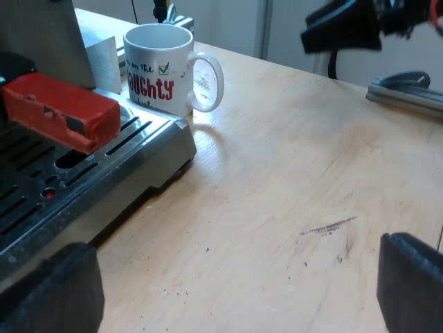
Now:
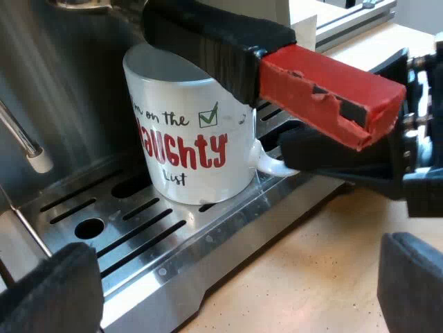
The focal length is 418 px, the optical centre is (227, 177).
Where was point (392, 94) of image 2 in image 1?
[105, 108]
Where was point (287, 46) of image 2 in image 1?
[27, 74]
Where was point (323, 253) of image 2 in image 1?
[137, 252]
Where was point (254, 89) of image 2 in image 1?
[1, 113]
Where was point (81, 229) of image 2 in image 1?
out of view
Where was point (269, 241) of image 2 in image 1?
hidden
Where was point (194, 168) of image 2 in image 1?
out of view
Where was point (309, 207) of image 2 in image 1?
[118, 213]
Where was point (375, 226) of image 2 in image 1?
[181, 220]
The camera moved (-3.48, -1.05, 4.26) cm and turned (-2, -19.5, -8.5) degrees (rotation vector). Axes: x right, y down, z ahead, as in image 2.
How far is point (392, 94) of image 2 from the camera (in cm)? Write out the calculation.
Match in image 1: (105, 108)
Lens distortion: small
Corrected for the turn = (105, 108) rotated by (2, 19.5, 8.5) degrees = (262, 89)
Shift in x = 262 − 392 = -130 px
Pixels from centre = 262 − 227 = 35 px
Depth = (focal length × move right − pixels from centre × move ahead) ÷ shift = (418 × (-3.48) − 35 × 4.26) ÷ (-130) = (-1454.64 − 149.1) ÷ (-130) = -1603.74 ÷ (-130) = 12.3 cm
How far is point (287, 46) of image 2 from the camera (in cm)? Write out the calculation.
Match in image 1: (27, 74)
Lens distortion: small
Corrected for the turn = (27, 74) rotated by (2, 19.5, 8.5) degrees = (198, 52)
Shift in x = 198 − 287 = -89 px
Pixels from centre = 198 − 227 = -29 px
Depth = (focal length × move right − pixels from centre × move ahead) ÷ shift = (418 × (-3.48) − (-29) × 4.26) ÷ (-89) = (-1454.64 − (-123.54)) ÷ (-89) = -1331.1 ÷ (-89) = 15.0 cm
